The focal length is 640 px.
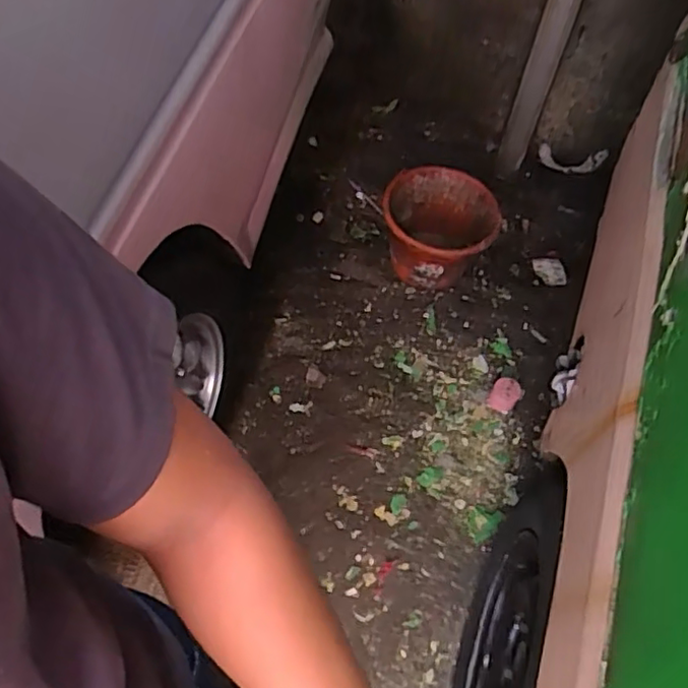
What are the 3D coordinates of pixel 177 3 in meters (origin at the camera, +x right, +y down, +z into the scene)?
(-0.267, -0.547, 1.066)

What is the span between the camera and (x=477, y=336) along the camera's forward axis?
4.979ft

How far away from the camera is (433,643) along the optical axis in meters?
1.19

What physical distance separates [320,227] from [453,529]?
0.81m

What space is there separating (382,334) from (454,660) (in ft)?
2.31

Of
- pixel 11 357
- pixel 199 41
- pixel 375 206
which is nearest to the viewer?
pixel 11 357

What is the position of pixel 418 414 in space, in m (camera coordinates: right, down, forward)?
(0.165, 0.155, 1.412)

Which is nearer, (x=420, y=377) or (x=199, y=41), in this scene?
(x=199, y=41)

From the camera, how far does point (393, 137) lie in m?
1.69

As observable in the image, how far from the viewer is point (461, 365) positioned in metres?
1.48

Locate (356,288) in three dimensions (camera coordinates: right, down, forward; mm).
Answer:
(31, -134, 1558)

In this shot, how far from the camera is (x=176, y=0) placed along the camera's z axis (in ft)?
3.49

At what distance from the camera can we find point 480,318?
5.052 feet

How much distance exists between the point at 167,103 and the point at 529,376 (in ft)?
3.13

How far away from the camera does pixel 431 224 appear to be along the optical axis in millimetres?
1585

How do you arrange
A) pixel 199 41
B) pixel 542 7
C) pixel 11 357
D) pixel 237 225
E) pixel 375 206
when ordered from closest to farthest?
pixel 11 357 < pixel 199 41 < pixel 237 225 < pixel 542 7 < pixel 375 206

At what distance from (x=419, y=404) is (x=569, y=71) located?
0.86 m

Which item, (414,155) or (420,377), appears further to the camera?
(414,155)

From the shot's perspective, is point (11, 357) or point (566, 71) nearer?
point (11, 357)

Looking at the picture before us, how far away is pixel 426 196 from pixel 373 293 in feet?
0.90

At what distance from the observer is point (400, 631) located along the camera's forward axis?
1.20 meters

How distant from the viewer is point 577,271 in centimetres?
159.1

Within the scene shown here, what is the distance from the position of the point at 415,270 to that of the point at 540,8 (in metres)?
0.64
